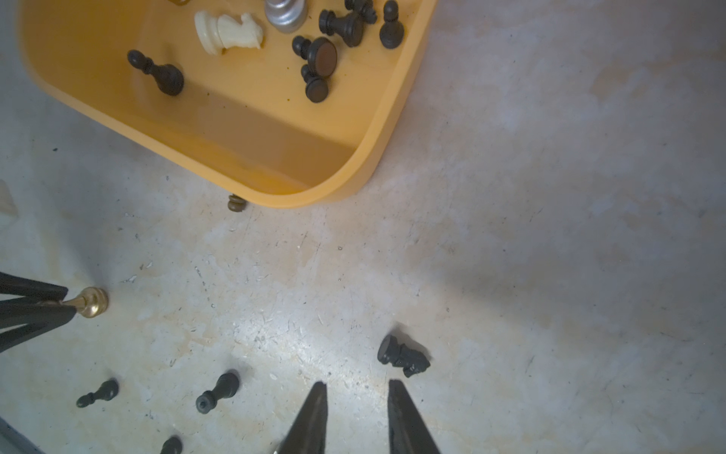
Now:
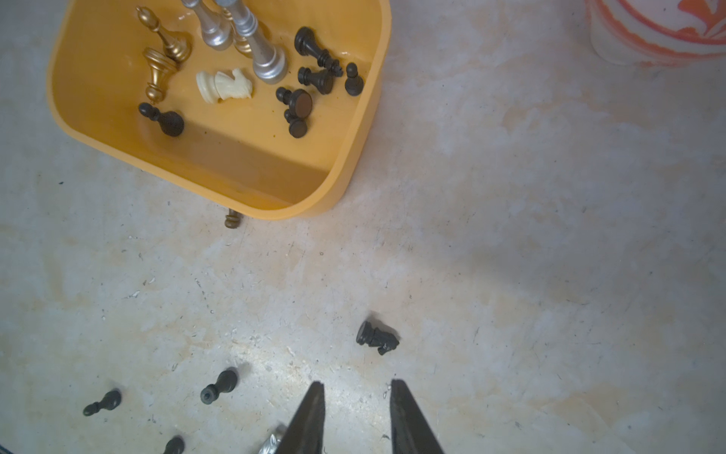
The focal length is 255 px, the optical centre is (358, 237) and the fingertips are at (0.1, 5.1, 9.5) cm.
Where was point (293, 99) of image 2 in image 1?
[313, 51]
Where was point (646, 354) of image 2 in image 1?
out of view
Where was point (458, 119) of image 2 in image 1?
[528, 82]
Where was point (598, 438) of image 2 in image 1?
out of view
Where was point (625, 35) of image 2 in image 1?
out of view
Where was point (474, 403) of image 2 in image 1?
[519, 446]
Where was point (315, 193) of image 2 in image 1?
[336, 175]
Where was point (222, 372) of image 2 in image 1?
[223, 374]
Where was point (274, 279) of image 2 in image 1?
[283, 274]
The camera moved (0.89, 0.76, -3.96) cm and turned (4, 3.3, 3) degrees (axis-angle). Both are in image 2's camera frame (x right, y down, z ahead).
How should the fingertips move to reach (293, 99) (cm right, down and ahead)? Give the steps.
Match in image 1: (313, 51)
Lens distortion: small
Without the rotation = (313, 51) rotated by (-4, -3.3, -3) degrees = (291, 78)
Shift in y = 78 − 99 = -21 px
Pixels from centre = 78 − 237 = -159 px
Depth = (focal length × move down − pixels from centre × move ahead) / shift = (255 × 0.76 − (-159) × (-3.96)) / (-21) = (193.8 − 629.64) / (-21) = -435.84 / (-21) = 20.8 cm
Right of the camera ≈ -5.3 cm
Down from the camera ≈ -10.6 cm
Offset = (right, down, depth) − fingertips = (-5.3, -10.6, 20.8) − (0.1, 5.1, 9.5) = (-5.4, -15.7, 11.3) cm
Is that point where the fingertips would close? no
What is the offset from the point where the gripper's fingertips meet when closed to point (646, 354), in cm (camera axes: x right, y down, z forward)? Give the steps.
Match in image 1: out of view, so can't triangulate
Depth by eye ≈ 17.6 cm
Right of the camera ≈ 20.0 cm
Down from the camera ≈ 7.5 cm
Offset = (right, down, depth) − fingertips = (20.0, 7.5, 17.6) − (0.1, 5.1, 9.5) = (19.9, 2.4, 8.1) cm
Is that point where the fingertips would close? no
